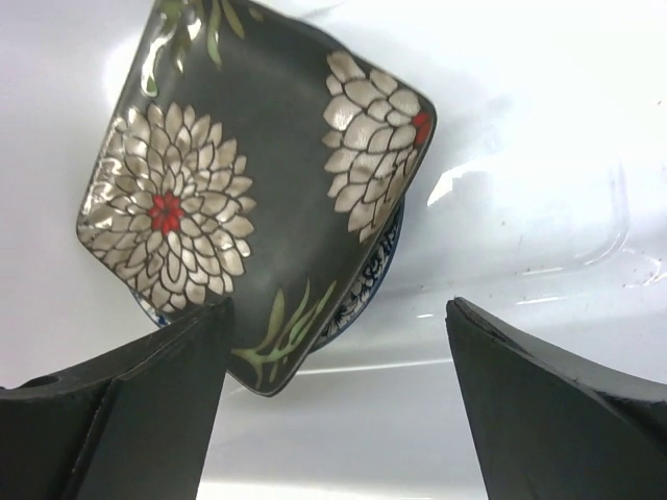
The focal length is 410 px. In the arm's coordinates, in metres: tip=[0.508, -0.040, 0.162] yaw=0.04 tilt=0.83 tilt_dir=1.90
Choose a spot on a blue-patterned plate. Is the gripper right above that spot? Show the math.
Blue-patterned plate: pixel (367, 285)
Going straight down, the gripper lands at: (385, 274)
Gap right in the picture ≈ -0.010 m
Gap up in the picture ≈ -0.007 m
Picture right, in the arm's axes = (cos(yaw), sin(yaw)) = (cos(0.04), sin(0.04)) = (0.999, 0.040)
Picture up, in the arm's axes = (-sin(yaw), cos(yaw)) = (-0.040, 0.999)
Move = gap right · picture right + gap up · picture up = -0.010 · (0.999, 0.040) + (-0.007) · (-0.040, 0.999) = (-0.010, -0.007) m
New position = tip + move = (0.508, -0.040) + (-0.010, -0.007) = (0.498, -0.047) m
Length of the move = √((-0.010)² + (-0.007)²) = 0.012 m
Lined up (within 0.02 m)? 0.012 < 0.02, so yes
